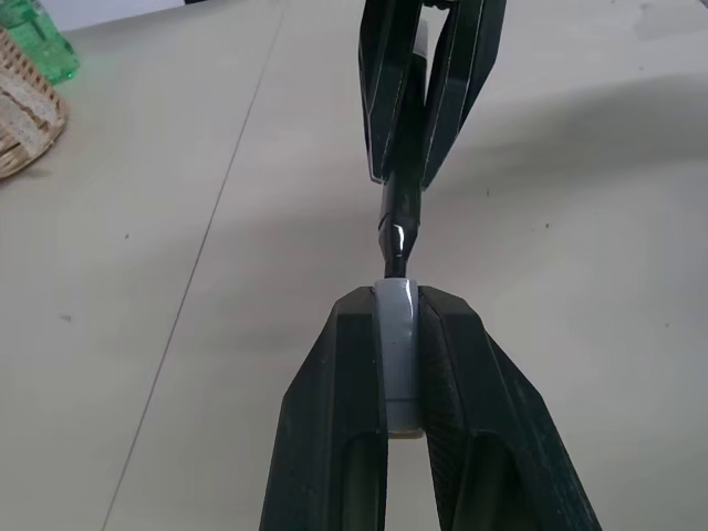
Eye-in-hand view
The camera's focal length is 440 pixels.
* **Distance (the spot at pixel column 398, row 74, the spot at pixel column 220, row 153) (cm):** 28.8
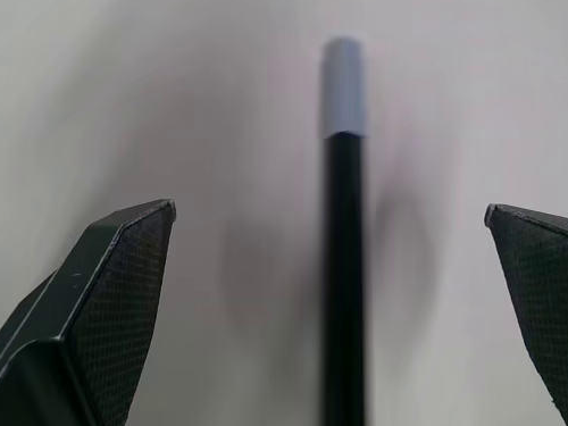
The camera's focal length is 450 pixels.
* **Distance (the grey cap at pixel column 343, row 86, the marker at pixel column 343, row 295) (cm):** 7.0
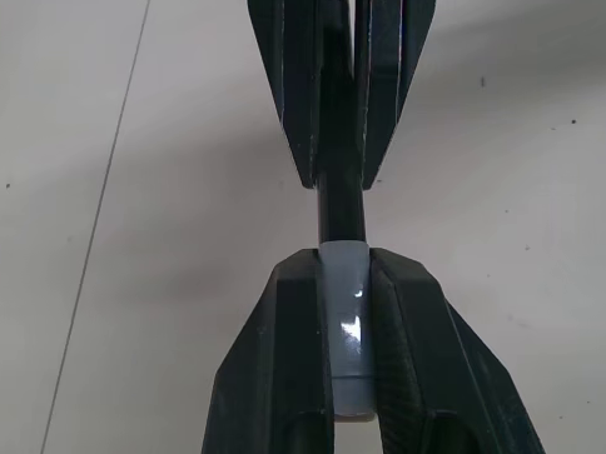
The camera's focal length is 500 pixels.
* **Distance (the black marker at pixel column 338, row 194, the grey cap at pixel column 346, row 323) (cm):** 2.8
